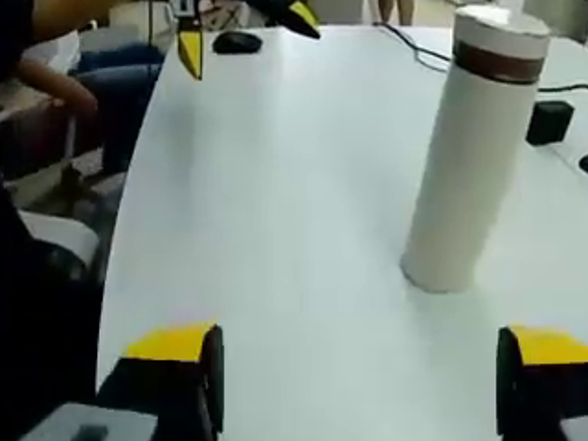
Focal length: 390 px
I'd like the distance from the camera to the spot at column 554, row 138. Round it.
47cm, roughly.

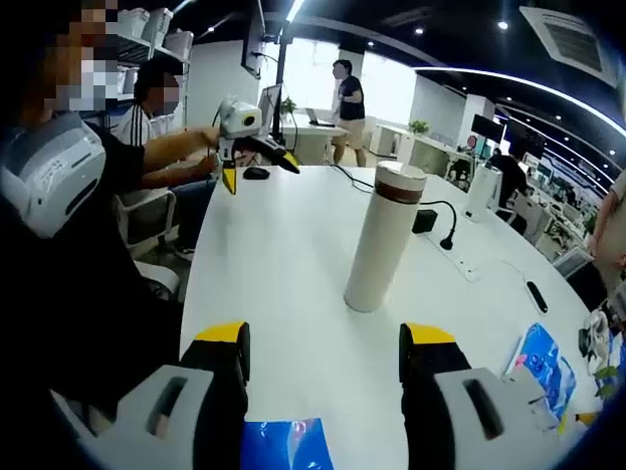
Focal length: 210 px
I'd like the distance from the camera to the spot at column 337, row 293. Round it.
35cm, roughly.

